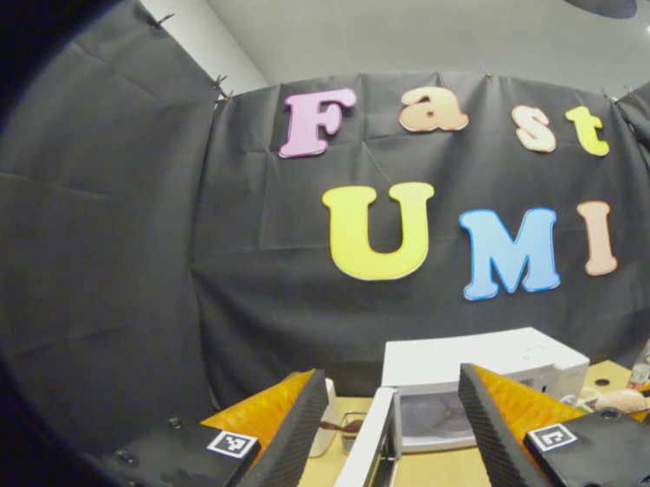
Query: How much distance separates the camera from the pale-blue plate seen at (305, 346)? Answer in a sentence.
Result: I don't see any pale-blue plate in this image.
Query: Which one is closer to the lens, the spot at pixel (305, 216) or the microwave oven seen at (435, 362), in this image? Answer in a sentence.
Result: Pretty sure it's the microwave oven seen at (435, 362).
